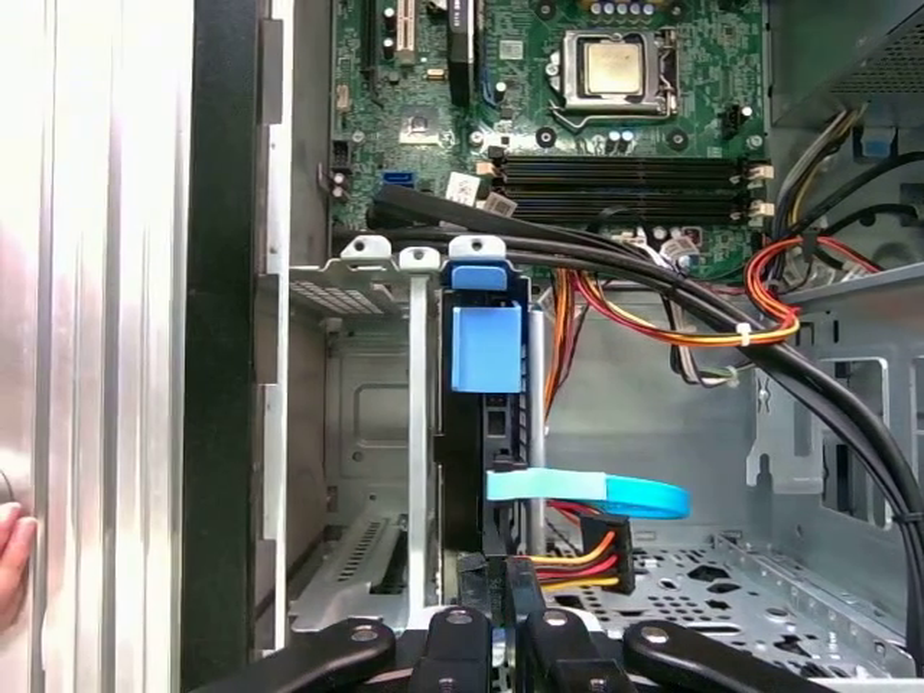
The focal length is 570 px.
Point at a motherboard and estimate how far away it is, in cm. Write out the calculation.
Location: (572, 109)
Opposite edges: (334, 140), (764, 140)
Size in the image = 764 - 334 = 430 px
Physical size: about 24.1 cm
Distance from the camera = focal length * physical size / size in the image = 570 * 24.1 / 430 = 31.9 cm
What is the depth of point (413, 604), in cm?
17.5
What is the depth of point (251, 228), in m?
0.159
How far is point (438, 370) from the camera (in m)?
0.181
